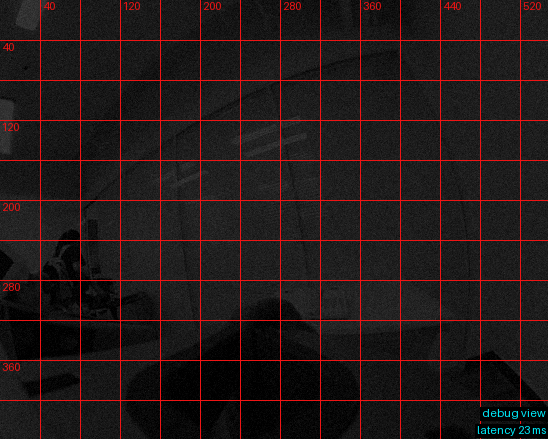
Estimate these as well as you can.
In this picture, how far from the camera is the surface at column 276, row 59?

1.41 meters

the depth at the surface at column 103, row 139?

2.62 meters

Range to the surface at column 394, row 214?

1.09 meters

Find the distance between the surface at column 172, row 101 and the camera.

1.88 meters

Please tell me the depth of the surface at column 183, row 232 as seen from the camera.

1.66 meters

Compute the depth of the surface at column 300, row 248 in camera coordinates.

1.26 meters

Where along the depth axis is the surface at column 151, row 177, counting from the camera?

1.92 meters

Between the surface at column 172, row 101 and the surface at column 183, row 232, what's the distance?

1.68 meters

